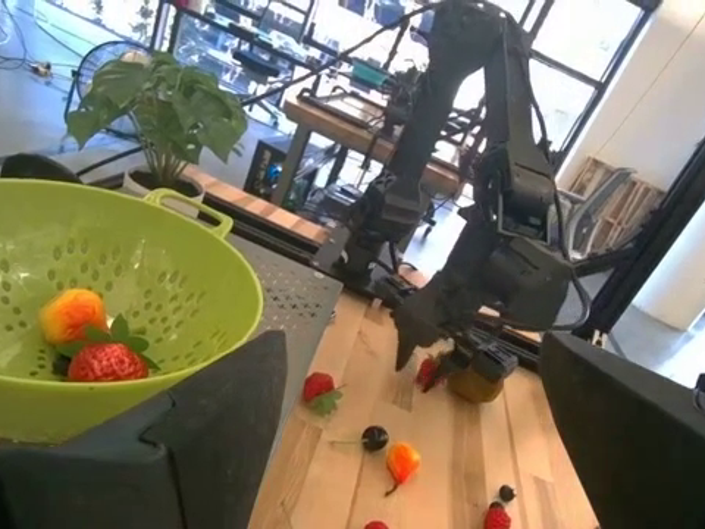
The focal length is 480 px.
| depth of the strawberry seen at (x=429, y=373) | 569 mm |
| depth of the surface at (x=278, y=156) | 2486 mm |
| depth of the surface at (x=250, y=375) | 83 mm |
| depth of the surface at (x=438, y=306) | 501 mm |
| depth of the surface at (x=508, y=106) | 483 mm |
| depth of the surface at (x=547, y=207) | 450 mm |
